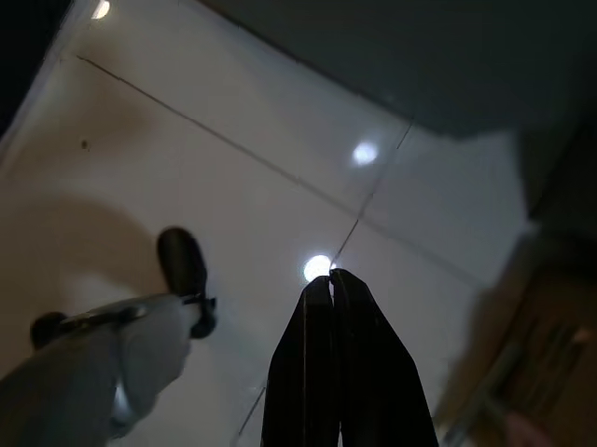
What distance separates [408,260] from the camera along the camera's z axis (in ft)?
2.249

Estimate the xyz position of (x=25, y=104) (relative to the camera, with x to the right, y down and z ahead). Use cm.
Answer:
(-45.2, -18.9, 62.6)

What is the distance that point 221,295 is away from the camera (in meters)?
0.645

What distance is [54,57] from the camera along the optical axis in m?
0.627

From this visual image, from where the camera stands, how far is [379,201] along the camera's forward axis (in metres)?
0.674

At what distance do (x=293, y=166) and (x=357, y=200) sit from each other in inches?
5.08

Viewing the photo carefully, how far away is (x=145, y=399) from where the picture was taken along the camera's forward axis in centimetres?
30.8

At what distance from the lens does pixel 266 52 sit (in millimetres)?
644

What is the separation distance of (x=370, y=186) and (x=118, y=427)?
514mm

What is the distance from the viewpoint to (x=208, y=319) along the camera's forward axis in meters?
0.637

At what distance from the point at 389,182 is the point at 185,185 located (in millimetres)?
357

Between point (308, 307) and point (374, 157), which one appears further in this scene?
point (374, 157)

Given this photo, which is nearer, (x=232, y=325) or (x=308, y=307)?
(x=308, y=307)

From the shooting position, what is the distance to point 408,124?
0.672 metres

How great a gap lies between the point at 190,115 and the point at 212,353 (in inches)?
16.18

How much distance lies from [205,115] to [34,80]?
282 mm

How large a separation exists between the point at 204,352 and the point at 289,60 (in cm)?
52.0

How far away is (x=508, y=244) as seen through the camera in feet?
2.331

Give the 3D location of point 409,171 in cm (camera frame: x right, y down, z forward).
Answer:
(19.9, -8.4, 67.8)

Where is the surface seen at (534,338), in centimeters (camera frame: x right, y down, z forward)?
(39.0, 19.9, 62.1)
